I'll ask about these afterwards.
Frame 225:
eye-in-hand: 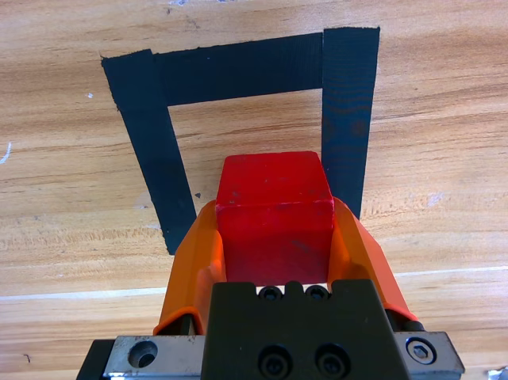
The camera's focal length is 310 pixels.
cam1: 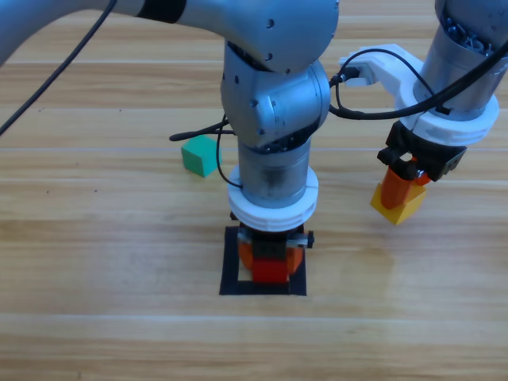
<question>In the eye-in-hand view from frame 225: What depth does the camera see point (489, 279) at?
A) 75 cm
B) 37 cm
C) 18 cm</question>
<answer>C</answer>
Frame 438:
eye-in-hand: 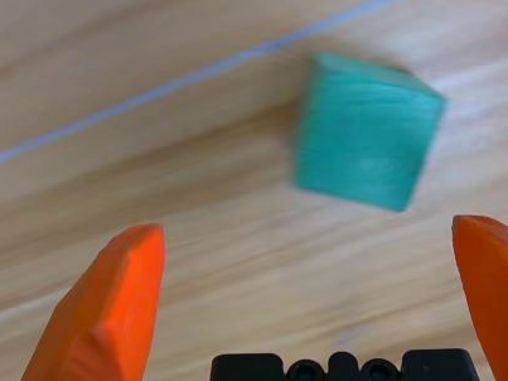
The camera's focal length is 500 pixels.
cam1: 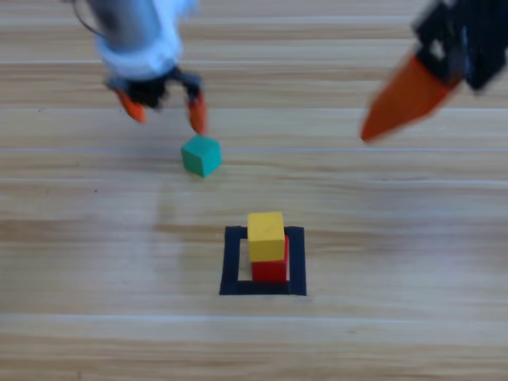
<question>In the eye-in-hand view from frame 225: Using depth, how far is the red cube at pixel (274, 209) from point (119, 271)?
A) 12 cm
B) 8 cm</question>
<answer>A</answer>
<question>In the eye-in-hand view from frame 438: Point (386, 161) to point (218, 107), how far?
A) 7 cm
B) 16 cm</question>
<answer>A</answer>
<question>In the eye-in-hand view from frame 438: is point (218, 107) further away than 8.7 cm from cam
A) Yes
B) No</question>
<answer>A</answer>
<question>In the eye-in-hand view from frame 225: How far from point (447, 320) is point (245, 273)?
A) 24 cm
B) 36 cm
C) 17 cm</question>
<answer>C</answer>
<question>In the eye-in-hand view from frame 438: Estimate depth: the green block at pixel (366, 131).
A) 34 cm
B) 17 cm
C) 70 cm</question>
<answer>B</answer>
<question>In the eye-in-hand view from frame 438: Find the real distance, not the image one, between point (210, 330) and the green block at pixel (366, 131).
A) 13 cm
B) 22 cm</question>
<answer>A</answer>
